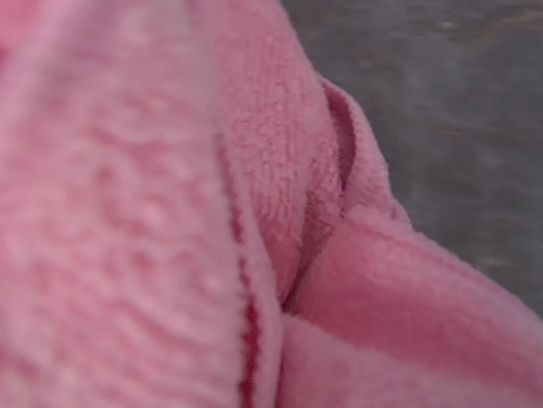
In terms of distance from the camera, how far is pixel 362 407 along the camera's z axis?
7.3 centimetres

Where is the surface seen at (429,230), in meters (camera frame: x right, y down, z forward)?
(0.046, 0.007, 0.113)

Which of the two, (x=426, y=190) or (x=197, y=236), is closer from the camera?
(x=197, y=236)

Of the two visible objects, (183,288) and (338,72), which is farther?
(338,72)

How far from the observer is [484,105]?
0.11 m

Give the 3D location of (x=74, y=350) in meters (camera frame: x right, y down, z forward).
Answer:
(-0.033, 0.023, 0.062)

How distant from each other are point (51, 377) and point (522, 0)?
0.15m

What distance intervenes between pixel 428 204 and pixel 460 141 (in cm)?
2.0

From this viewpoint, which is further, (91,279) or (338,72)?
(338,72)

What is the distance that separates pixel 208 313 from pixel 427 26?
99 mm

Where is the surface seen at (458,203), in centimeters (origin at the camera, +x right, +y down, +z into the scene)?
(5.5, -0.1, 11.4)

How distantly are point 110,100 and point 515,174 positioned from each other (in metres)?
0.11

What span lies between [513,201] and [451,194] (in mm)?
18

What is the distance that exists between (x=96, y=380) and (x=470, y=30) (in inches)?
4.99

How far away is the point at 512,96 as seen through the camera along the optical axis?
113 millimetres

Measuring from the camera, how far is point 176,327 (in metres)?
0.07

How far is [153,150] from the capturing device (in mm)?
64

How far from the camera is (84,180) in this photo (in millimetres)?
61

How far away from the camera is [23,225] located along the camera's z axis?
0.06 metres

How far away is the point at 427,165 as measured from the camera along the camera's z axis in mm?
113

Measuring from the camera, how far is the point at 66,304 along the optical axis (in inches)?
2.41
